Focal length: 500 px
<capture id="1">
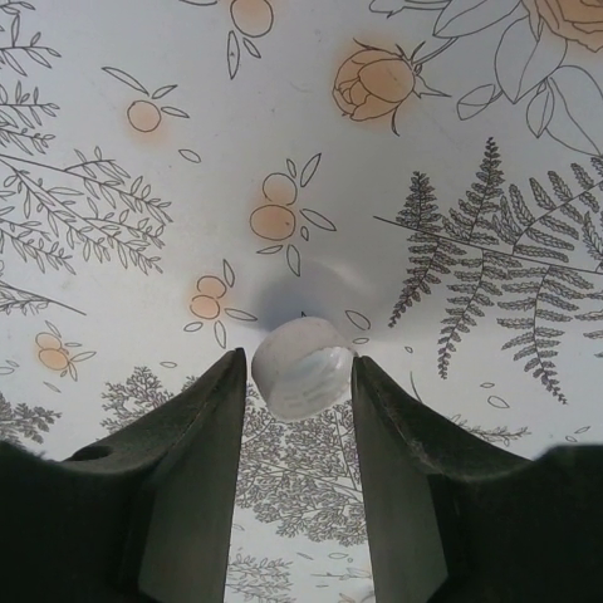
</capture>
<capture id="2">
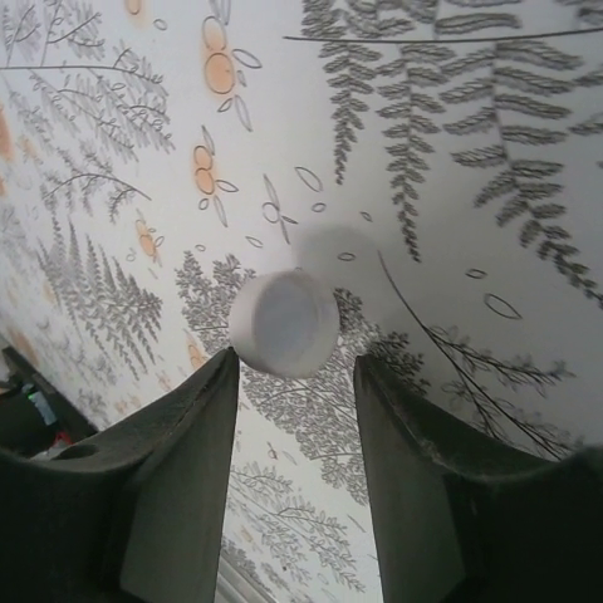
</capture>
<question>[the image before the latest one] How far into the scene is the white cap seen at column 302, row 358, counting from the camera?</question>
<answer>About 14.4 cm</answer>
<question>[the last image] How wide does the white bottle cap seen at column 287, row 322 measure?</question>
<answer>About 3.2 cm</answer>
